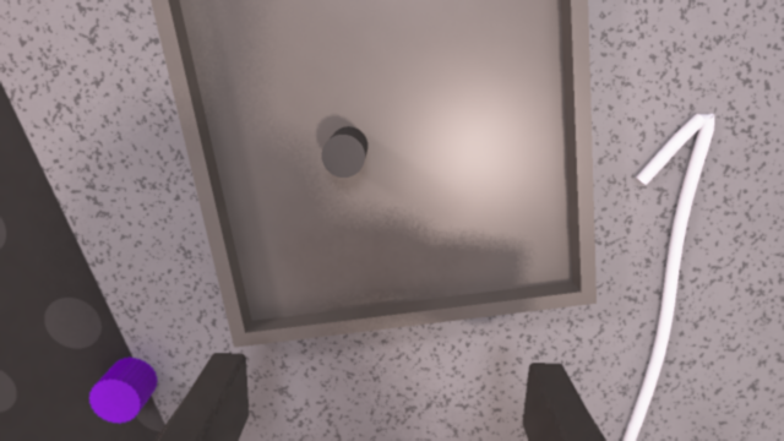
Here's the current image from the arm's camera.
Question: The tray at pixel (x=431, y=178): still ahead of the fingertips after they advance 4 centimetres in the direction they face? Reply YES or NO.
Answer: YES

Question: Measure the gap from the fingertips to the cap at pixel (x=344, y=152). Answer in cm.
Answer: 7.8

Question: Lateral shift needed to align the end effector with the tray? Answer in cm. Use signs: + is right.
Answer: +1.7

Question: gripper cam: up or down to line up with pixel (x=20, y=406)?
Answer: down

